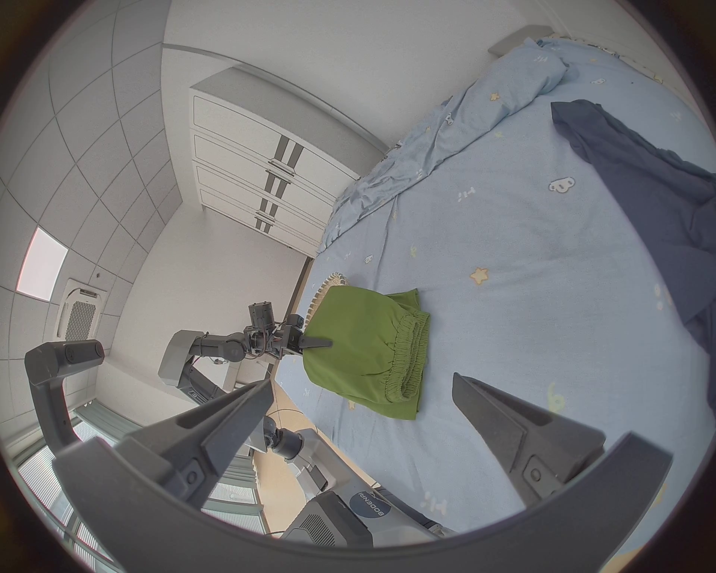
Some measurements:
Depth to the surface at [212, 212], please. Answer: 304.0 cm
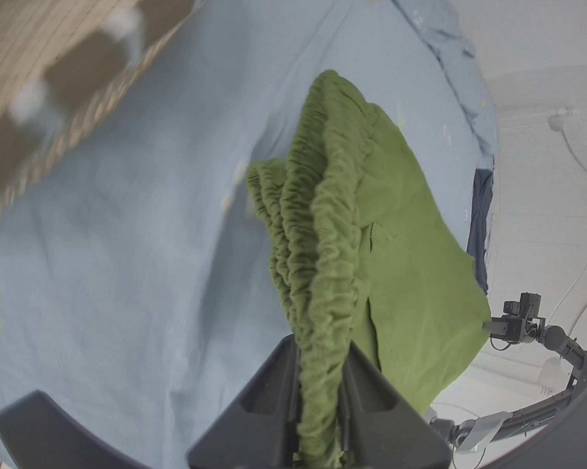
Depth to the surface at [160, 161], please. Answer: 9.9 cm
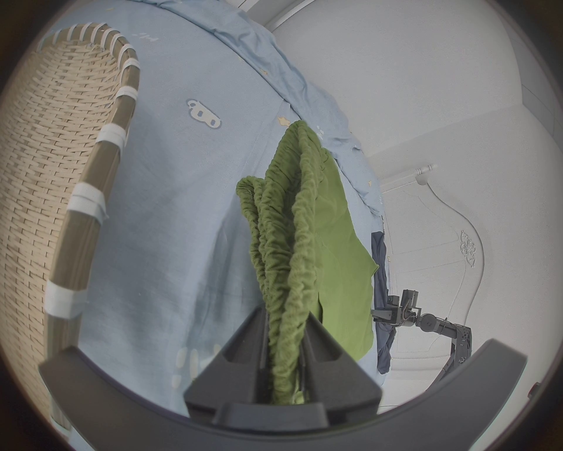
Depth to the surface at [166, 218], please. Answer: 10.2 cm
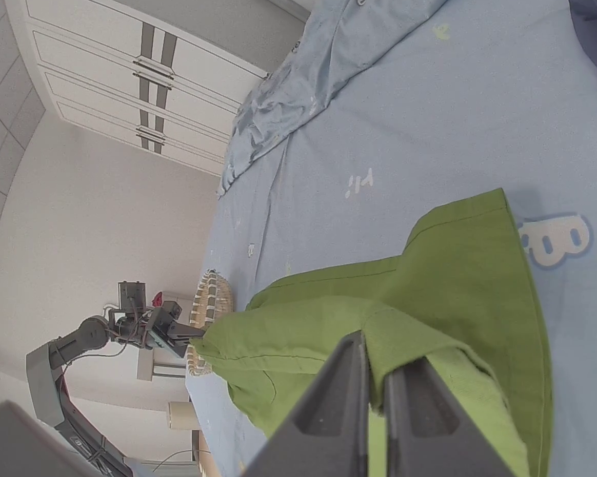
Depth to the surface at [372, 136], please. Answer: 31.9 cm
